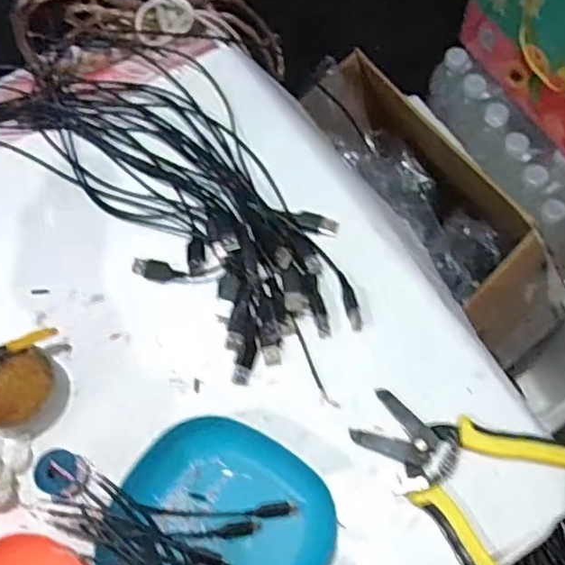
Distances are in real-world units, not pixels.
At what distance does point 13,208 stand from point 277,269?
243 millimetres

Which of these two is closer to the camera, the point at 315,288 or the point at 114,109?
the point at 315,288

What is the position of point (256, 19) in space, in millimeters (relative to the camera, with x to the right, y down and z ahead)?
(-27, -269, 657)

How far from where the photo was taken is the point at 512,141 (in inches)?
34.50

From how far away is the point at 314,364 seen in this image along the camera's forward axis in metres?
0.441

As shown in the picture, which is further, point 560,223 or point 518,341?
point 560,223

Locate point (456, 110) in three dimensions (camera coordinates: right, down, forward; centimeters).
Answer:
(26.6, -25.8, 94.8)

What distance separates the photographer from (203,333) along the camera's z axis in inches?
17.94

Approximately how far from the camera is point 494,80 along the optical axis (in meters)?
0.901

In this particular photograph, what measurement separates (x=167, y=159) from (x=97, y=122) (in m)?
0.081

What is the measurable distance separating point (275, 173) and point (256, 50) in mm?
173

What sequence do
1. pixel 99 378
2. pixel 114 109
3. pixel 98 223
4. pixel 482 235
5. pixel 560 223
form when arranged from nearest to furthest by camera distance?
pixel 99 378
pixel 98 223
pixel 114 109
pixel 482 235
pixel 560 223

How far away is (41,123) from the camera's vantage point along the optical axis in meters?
0.564

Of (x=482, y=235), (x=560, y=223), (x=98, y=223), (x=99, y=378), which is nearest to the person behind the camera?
(x=99, y=378)

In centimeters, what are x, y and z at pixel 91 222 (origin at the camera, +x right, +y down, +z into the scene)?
(-16.1, -4.9, 51.6)

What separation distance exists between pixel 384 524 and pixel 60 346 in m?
0.277

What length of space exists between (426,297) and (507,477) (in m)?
0.144

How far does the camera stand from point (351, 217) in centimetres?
49.4

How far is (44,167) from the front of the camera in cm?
54.6

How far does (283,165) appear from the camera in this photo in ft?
1.734

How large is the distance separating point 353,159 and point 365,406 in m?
0.294

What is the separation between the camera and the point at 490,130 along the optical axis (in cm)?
89.8

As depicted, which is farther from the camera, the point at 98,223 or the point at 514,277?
the point at 514,277
